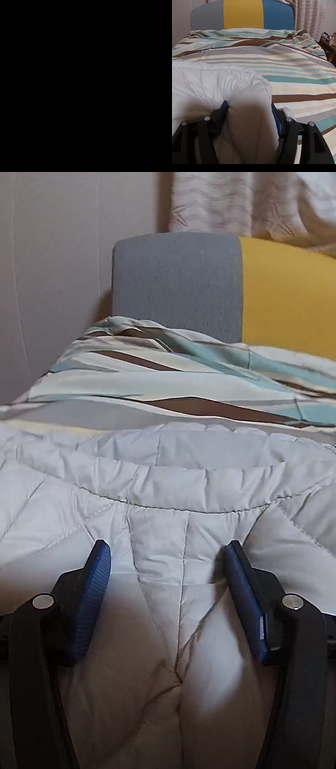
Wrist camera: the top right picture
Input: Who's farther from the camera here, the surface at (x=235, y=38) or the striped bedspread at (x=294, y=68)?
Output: The surface at (x=235, y=38)
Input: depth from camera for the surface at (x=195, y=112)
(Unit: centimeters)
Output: 8.7 centimeters
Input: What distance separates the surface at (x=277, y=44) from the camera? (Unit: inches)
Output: 10.0 inches
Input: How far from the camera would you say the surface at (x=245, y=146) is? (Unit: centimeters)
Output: 6.7 centimeters
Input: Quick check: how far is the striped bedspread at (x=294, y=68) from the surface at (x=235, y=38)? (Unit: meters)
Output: 0.558 meters
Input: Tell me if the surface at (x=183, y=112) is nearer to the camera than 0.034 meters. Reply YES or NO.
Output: NO
